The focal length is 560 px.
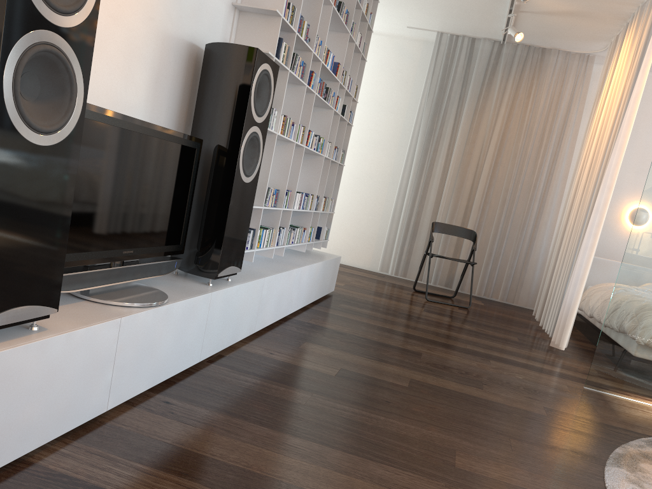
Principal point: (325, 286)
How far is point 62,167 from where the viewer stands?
1358 millimetres

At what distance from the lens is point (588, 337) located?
17.4 ft

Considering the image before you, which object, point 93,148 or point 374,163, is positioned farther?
point 374,163

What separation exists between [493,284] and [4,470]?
564 cm

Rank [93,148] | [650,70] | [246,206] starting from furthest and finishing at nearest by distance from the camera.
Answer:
1. [650,70]
2. [246,206]
3. [93,148]

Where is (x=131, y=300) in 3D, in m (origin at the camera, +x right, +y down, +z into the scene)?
(-0.65, 0.04, 1.88)

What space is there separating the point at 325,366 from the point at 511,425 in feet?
2.94

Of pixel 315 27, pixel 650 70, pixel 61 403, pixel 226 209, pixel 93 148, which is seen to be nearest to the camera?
pixel 61 403

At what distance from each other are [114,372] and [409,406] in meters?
1.26

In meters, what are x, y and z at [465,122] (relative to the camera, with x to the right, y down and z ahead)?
(1.54, -1.81, 6.20)

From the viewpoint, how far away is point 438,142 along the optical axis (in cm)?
631

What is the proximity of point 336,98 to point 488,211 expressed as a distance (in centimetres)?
299

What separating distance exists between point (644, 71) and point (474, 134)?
2.35 meters

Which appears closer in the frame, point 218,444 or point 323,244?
point 218,444

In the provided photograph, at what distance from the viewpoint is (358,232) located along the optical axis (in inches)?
275

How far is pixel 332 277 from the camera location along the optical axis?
184 inches

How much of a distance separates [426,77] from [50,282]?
223 inches

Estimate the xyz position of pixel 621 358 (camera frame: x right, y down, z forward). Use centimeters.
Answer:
(176, 43, 337)

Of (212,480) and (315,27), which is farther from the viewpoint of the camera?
(315,27)

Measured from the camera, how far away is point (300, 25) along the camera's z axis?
2976mm

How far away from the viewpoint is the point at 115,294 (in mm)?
1912

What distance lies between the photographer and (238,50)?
2.27 m

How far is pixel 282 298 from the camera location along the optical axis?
3362 millimetres
